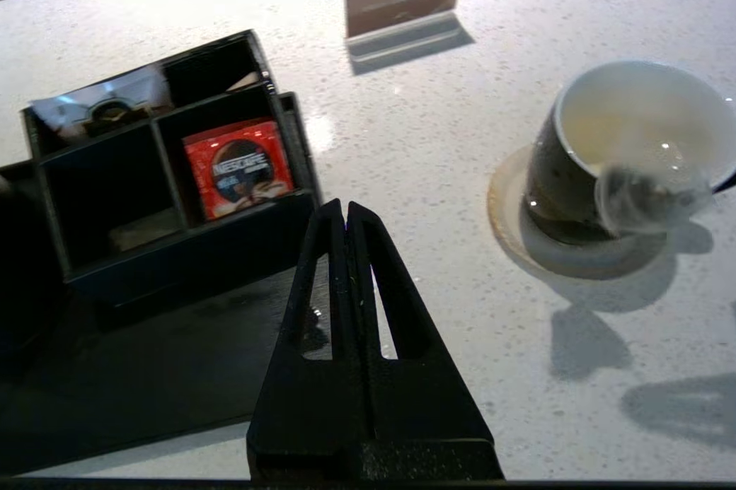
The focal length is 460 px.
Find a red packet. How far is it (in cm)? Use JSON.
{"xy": [238, 165], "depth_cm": 32.1}
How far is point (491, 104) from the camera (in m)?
0.382
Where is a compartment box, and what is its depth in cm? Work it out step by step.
Position in the image: (170, 264)
Endpoints: (139, 66), (215, 295)
Size in the image = √((215 - 139)² + (295 - 66)²) = 241 px
Physical size ≈ 16.5 cm
Depth = focal length × physical size / size in the image = 460 × 16.5 / 241 = 31.5 cm
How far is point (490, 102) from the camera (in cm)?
38.3
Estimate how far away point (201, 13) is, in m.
0.458
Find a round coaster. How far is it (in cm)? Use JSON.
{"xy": [507, 218], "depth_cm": 34.0}
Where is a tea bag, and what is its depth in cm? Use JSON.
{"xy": [636, 201], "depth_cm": 22.3}
